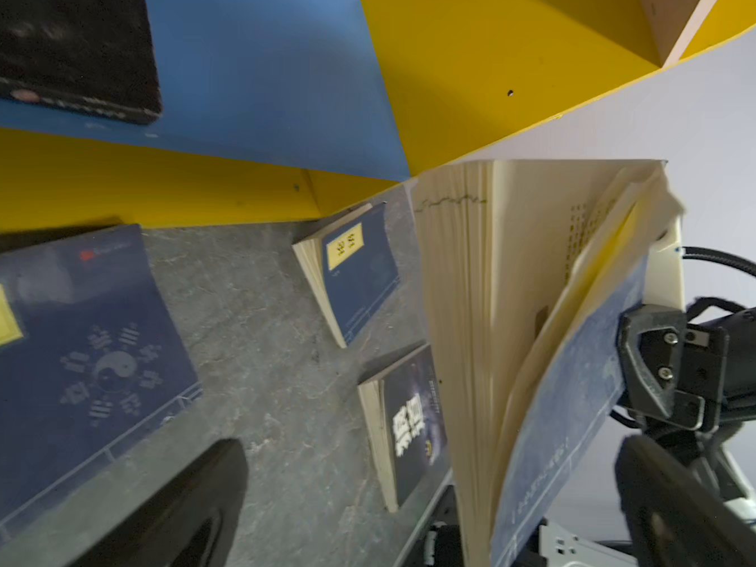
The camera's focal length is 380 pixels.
[request] The navy book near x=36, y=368 gets reached by a sideways scan starting at the image centre if the scan goes which way, left or right?
Options: left | right
[reply] left
[request] If the navy book gets towed away from the middle of the image, which side goes first, right or left?
Options: right | left
[reply] left
